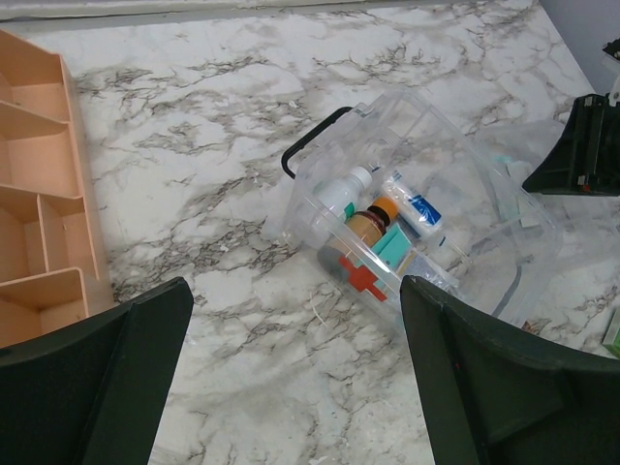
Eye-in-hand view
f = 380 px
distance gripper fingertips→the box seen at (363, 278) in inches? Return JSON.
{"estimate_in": 8}
